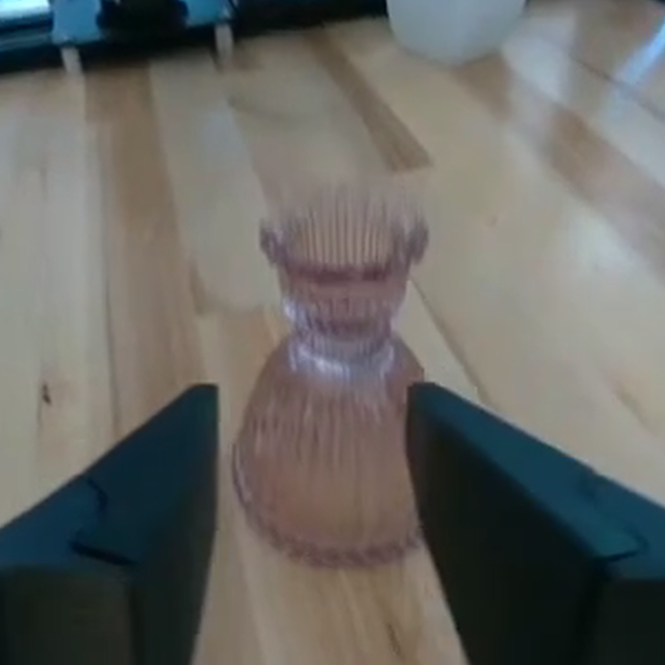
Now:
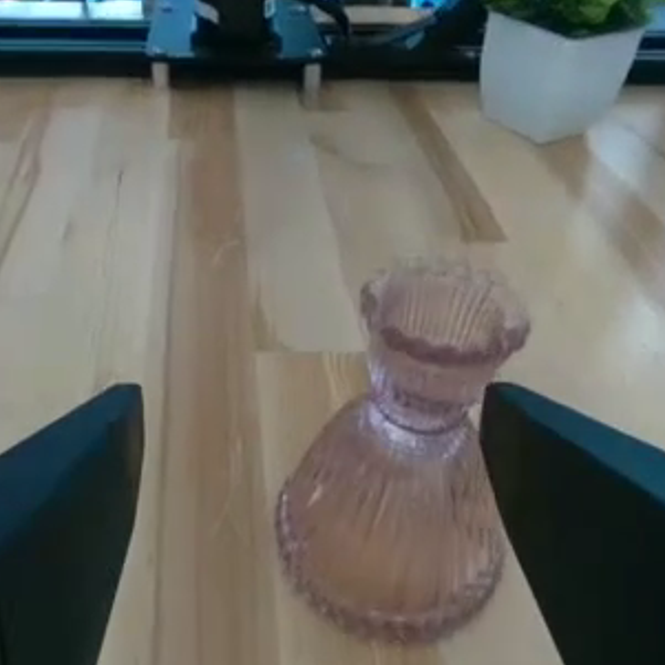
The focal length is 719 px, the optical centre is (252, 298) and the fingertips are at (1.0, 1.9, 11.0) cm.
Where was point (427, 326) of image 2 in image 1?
[331, 251]
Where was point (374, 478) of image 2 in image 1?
[312, 413]
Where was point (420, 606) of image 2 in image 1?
[380, 528]
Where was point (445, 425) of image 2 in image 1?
[370, 346]
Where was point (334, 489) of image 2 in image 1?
[276, 432]
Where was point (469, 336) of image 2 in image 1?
[372, 253]
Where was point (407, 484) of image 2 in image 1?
[346, 412]
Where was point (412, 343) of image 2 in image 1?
[316, 271]
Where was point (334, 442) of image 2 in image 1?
[271, 388]
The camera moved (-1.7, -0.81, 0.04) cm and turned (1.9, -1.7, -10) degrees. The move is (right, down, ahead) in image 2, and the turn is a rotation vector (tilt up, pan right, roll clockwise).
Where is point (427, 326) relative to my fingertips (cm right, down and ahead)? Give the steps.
In image 1: (331, 251)
Lens distortion: small
Corrected for the turn = (331, 251) rotated by (-1.9, 1.7, 10) degrees = (357, 291)
Shift in x = 357 - 427 = -70 px
Pixels from centre = 357 - 252 = 105 px
Depth = (focal length × move right - pixels from centre × move ahead) / shift = (719 × (-1.7) - 105 × 0.04) / (-70) = (-1222.3 - 4.2) / (-70) = -1226.5 / (-70) = 17.5 cm
Right of the camera = (x - centre x) × depth / focal length = (427 - 252) × 17.5 / 719 = 4.3 cm
Down from the camera = (y - centre y) × depth / focal length = (326 - 298) × 17.5 / 719 = 0.7 cm
Offset = (right, down, depth) - fingertips = (4.3, 0.7, 17.5) - (1.0, 1.9, 11.0) = (3.3, -1.2, 6.5) cm
Between the fingers? no
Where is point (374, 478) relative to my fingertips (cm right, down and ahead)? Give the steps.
In image 1: (312, 413)
Lens distortion: small
Corrected for the turn = (312, 413) rotated by (-1.9, 1.7, 10) degrees = (311, 448)
Shift in x = 311 - 374 = -63 px
Pixels from centre = 311 - 252 = 59 px
Depth = (focal length × move right - pixels from centre × move ahead) / shift = (719 × (-1.7) - 59 × 0.04) / (-63) = (-1222.3 - 2.36) / (-63) = -1224.66 / (-63) = 19.4 cm
Right of the camera = (x - centre x) × depth / focal length = (374 - 252) × 19.4 / 719 = 3.3 cm
Down from the camera = (y - centre y) × depth / focal length = (478 - 298) × 19.4 / 719 = 4.9 cm
Offset = (right, down, depth) - fingertips = (3.3, 4.9, 19.4) - (1.0, 1.9, 11.0) = (2.3, 3.0, 8.4) cm
Between the fingers? no
